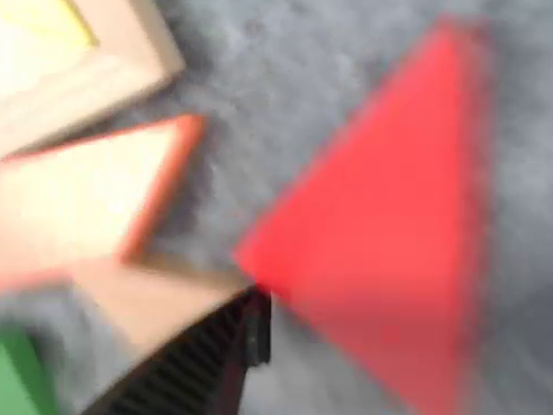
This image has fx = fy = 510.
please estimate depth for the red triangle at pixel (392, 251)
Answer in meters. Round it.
0.10
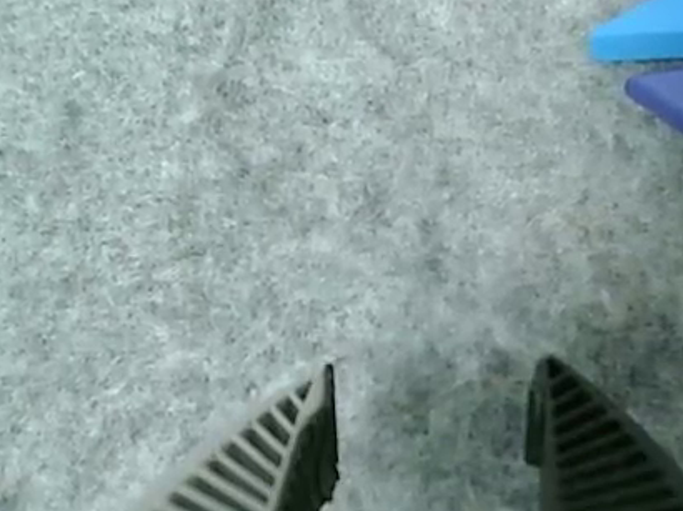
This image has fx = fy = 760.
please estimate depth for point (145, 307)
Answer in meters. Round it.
0.16
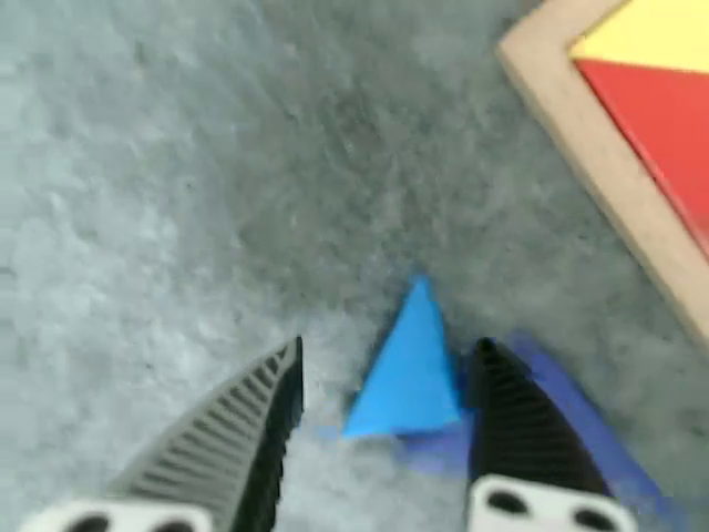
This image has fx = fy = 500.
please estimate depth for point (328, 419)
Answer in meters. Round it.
0.14
